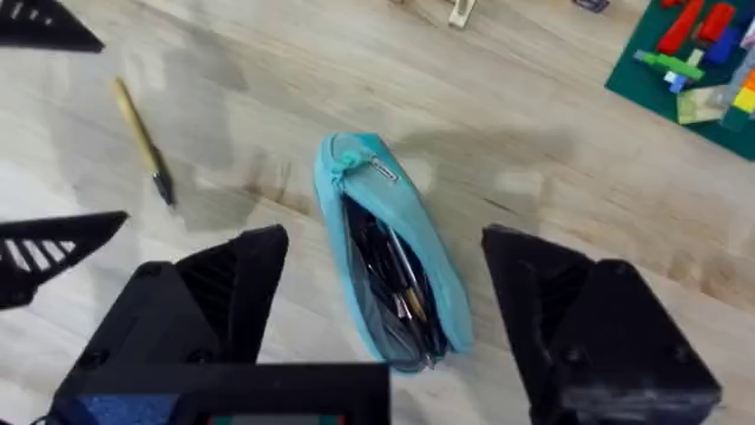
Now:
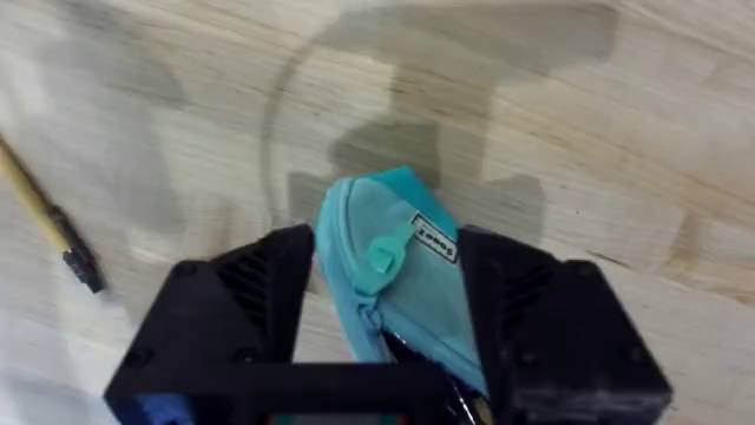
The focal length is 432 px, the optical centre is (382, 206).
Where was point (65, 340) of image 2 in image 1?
[139, 239]
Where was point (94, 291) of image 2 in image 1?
[168, 203]
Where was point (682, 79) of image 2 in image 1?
[538, 95]
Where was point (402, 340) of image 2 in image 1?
[355, 202]
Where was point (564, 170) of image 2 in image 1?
[470, 145]
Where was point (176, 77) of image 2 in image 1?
[243, 73]
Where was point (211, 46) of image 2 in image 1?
[266, 58]
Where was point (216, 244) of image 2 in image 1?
[250, 179]
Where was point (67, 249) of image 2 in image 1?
[156, 173]
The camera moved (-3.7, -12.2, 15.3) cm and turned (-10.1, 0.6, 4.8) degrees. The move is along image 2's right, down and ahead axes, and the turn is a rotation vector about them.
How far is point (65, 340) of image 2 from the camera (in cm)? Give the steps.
Match in image 1: (139, 239)
Lens distortion: small
Corrected for the turn = (139, 239) rotated by (10.1, -0.6, -4.8) degrees = (134, 183)
Disparity in y = 183 - 340 = -157 px
Pixels from centre = 183 - 206 = -23 px
Depth = (focal length * move down - pixels from centre * move ahead) / disparity = (432 * (-12.2) - (-23) * 15.3) / (-157) = (-5270.4 - (-351.9)) / (-157) = -4918.5 / (-157) = 31.3 cm
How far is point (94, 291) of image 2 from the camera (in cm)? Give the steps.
Match in image 1: (168, 203)
Lens distortion: small
Corrected for the turn = (168, 203) rotated by (10.1, -0.6, -4.8) degrees = (157, 144)
Disparity in y = 144 - 291 = -147 px
Pixels from centre = 144 - 206 = -62 px
Depth = (focal length * move down - pixels from centre * move ahead) / disparity = (432 * (-12.2) - (-62) * 15.3) / (-147) = (-5270.4 - (-948.6)) / (-147) = -4321.8 / (-147) = 29.4 cm
